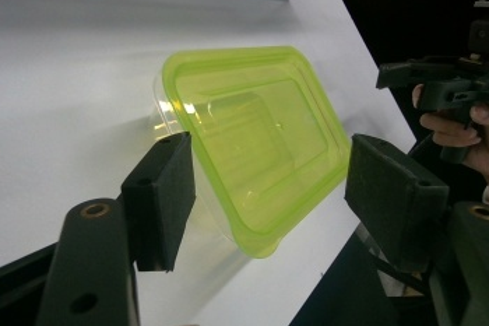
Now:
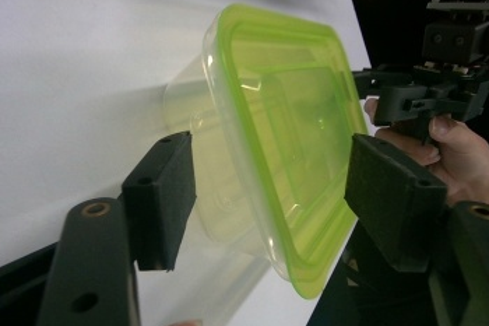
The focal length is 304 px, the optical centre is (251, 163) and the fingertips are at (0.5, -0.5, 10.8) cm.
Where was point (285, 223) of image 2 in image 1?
[232, 205]
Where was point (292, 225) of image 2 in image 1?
[250, 209]
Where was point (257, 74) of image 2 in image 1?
[212, 98]
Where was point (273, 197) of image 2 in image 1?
[221, 189]
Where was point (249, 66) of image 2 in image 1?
[205, 92]
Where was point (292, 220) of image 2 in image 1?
[247, 205]
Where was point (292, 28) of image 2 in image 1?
[243, 56]
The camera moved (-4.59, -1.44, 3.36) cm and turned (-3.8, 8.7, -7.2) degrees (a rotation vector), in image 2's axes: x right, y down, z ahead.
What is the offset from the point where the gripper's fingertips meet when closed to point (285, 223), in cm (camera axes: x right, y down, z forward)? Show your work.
In image 1: (232, 205)
Lens distortion: small
Without the rotation = (232, 205) rotated by (3.8, -8.7, 7.2) degrees = (181, 180)
Shift in x = 181 - 285 = -104 px
Pixels from centre = 181 - 251 = -70 px
Depth = (focal length * move right - pixels from centre * move ahead) / shift = (304 * (-4.59) - (-70) * 3.36) / (-104) = (-1395.36 - (-235.2)) / (-104) = -1160.16 / (-104) = 11.2 cm
Right of the camera = (x - centre x) * depth / focal length = (285 - 251) * 11.2 / 304 = 1.3 cm
Down from the camera = (y - centre y) * depth / focal length = (223 - 163) * 11.2 / 304 = 2.2 cm
Offset = (right, down, depth) - fingertips = (1.3, 2.2, 11.2) - (0.5, -0.5, 10.8) = (0.8, 2.7, 0.4) cm
Would the fingertips close on that exact spot? no
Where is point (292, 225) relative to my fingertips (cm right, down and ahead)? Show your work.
In image 1: (250, 209)
Lens distortion: small
Without the rotation = (250, 209) rotated by (3.8, -8.7, 7.2) degrees = (199, 186)
Shift in x = 199 - 292 = -93 px
Pixels from centre = 199 - 251 = -52 px
Depth = (focal length * move right - pixels from centre * move ahead) / shift = (304 * (-4.59) - (-52) * 3.36) / (-93) = (-1395.36 - (-174.72)) / (-93) = -1220.64 / (-93) = 13.1 cm
Right of the camera = (x - centre x) * depth / focal length = (292 - 251) * 13.1 / 304 = 1.8 cm
Down from the camera = (y - centre y) * depth / focal length = (225 - 163) * 13.1 / 304 = 2.7 cm
Offset = (right, down, depth) - fingertips = (1.8, 2.7, 13.1) - (0.5, -0.5, 10.8) = (1.3, 3.2, 2.3) cm
Would the fingertips close on that exact spot? no
